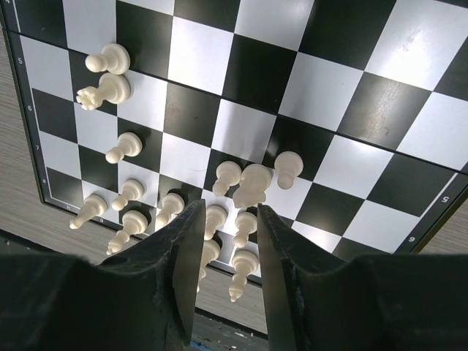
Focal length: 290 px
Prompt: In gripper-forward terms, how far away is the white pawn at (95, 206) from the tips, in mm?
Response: 38 millimetres along the approach axis.

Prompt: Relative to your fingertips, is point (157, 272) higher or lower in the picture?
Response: Point (157, 272) is lower in the picture.

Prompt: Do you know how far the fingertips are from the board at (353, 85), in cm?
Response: 8.5 centimetres.

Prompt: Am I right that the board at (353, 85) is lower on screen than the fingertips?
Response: No.

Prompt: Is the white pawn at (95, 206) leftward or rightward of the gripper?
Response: For the white pawn at (95, 206), it's left.

